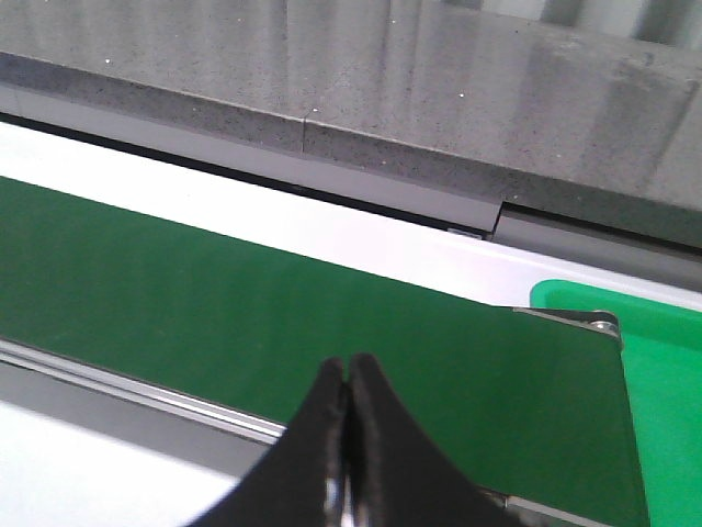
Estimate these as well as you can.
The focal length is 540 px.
The camera sees the spot at 579,389 at a depth of 35.3 cm.
The camera sees the spot at 59,379 at a depth of 34.1 cm.
The estimated depth of the spot at 165,79 from the camera is 59.3 cm.
The spot at 567,119 appears at a camera distance of 64.1 cm.
Of the spot at 21,397 and the spot at 625,209, the one in front from the camera's view is the spot at 21,397.
The spot at 637,366 appears at a camera distance of 46.5 cm.
